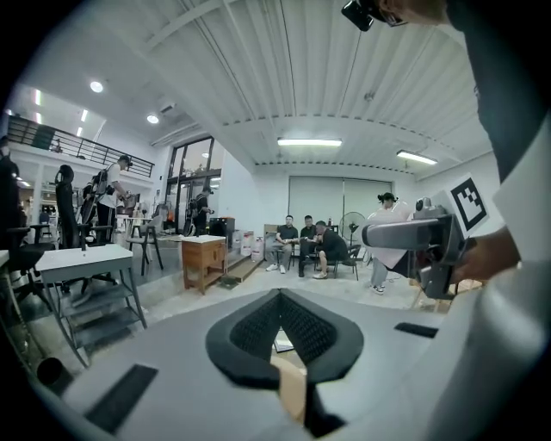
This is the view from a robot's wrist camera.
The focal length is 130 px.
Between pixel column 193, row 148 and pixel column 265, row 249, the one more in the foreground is pixel column 265, row 249.
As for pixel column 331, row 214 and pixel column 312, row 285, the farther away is pixel column 331, row 214.
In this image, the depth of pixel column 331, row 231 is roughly 8ft.
